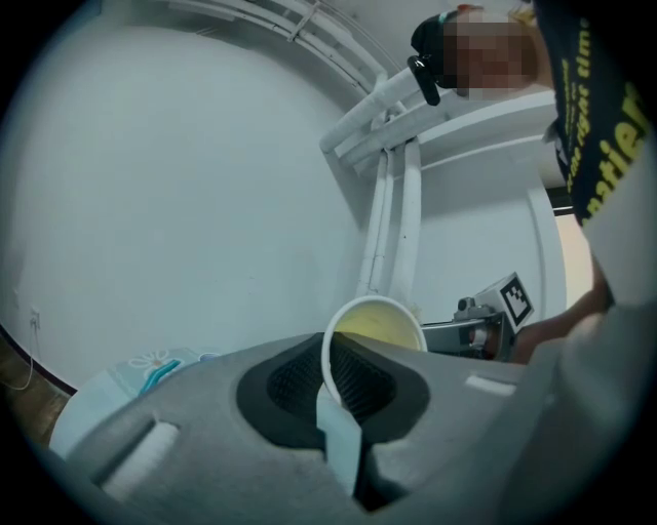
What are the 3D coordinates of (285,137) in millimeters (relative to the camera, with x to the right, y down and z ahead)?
(-273, -771, 823)

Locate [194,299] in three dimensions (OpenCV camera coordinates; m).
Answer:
(-0.589, 0.183, 0.543)

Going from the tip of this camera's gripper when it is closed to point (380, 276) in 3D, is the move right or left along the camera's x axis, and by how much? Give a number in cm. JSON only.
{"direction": "right", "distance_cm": 22.2}

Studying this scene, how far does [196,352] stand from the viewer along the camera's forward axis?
1.688 feet

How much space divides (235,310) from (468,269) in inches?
43.22

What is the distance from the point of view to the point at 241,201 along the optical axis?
683 mm

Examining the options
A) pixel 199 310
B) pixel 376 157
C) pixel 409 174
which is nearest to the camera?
pixel 199 310

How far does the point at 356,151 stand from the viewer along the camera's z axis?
0.96 metres

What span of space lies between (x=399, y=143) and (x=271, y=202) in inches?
33.36

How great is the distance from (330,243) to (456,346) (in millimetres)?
911

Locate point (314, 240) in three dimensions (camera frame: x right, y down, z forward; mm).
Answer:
(-85, -110, 931)

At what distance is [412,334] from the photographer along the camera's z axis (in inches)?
4.41

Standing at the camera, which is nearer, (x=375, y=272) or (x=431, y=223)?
(x=375, y=272)

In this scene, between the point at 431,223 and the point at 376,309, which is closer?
the point at 376,309

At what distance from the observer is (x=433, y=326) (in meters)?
0.13

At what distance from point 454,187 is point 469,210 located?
187 mm

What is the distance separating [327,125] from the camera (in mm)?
1035

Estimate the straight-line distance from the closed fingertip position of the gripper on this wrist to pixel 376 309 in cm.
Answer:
3.5

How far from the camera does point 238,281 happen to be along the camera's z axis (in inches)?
26.31

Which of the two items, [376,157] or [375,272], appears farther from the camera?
[376,157]

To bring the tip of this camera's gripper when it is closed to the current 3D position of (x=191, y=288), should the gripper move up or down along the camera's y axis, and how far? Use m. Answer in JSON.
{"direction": "down", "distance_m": 0.079}

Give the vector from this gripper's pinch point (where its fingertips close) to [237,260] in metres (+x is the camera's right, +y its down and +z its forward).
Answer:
(-0.437, -0.041, 0.560)

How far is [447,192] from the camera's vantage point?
0.72 m

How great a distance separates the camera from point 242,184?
68.3 cm

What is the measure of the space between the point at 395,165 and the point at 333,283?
85.5 cm

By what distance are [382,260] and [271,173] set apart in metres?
0.75

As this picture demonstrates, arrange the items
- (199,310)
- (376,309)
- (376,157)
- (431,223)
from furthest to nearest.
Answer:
(376,157) → (431,223) → (199,310) → (376,309)
